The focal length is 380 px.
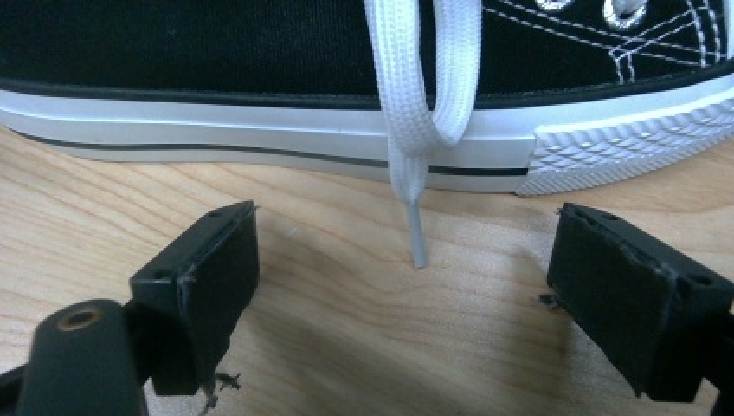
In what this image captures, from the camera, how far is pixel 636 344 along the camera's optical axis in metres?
0.065

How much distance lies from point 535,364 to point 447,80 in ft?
0.236

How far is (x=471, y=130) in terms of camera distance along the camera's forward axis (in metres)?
0.091

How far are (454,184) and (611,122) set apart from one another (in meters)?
0.041

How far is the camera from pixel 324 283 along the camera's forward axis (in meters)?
0.103

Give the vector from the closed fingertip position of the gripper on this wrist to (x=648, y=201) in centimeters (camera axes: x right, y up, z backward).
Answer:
(7.7, 0.8, -0.1)

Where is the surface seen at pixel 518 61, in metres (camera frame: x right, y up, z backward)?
(0.036, 0.034, -0.088)

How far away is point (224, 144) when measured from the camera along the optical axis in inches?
4.24

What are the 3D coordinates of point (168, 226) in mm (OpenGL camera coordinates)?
(-58, -6, -111)

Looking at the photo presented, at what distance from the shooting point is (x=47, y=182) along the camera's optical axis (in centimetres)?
11.8

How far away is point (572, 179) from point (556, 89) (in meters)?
0.028

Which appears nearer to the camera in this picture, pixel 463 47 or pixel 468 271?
pixel 463 47

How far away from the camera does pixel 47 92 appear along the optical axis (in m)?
0.093

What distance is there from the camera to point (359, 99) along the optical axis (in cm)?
9.1

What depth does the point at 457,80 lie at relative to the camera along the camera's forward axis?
0.083 meters

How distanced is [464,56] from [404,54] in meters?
0.021

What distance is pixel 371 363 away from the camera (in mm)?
93

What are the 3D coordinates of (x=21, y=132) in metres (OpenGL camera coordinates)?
(-0.099, 0.021, -0.107)

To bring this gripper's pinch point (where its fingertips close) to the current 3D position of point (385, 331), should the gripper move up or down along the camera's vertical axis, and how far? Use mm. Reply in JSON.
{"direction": "down", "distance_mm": 25}

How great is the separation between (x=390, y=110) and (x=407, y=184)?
24 millimetres

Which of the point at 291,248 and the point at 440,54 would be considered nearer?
the point at 440,54

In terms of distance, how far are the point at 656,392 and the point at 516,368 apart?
0.108 feet

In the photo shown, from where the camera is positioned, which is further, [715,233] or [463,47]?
[715,233]

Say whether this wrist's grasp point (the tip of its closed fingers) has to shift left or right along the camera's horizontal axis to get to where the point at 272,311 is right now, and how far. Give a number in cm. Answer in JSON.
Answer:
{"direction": "left", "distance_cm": 3.4}

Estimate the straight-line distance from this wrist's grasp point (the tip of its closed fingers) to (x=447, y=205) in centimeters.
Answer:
1.7
